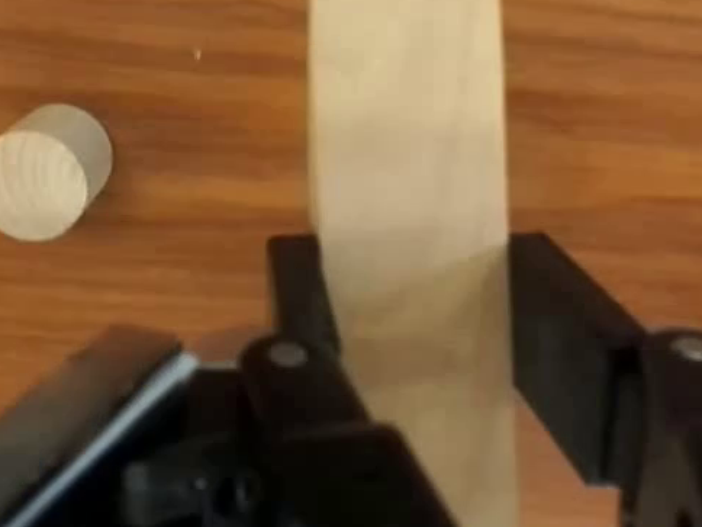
In this picture, how far from the camera is point x=334, y=304?
17.3 cm
the camera and point x=541, y=121 more than 10 cm apart? Yes or no?
Yes
Judging from the image, how far is point x=247, y=278 from point x=334, y=304?
13.2 cm
What is the distance between the camera and point x=357, y=189?
17.5 cm
how far is point x=9, y=18 from point x=283, y=29 in real life
7.5 cm
Q: distance between point x=357, y=189 and point x=70, y=15?
14.0 cm
Depth reading at point x=283, y=29?
27.9 cm
What's the camera depth reading for point x=247, y=278?
30.2 cm
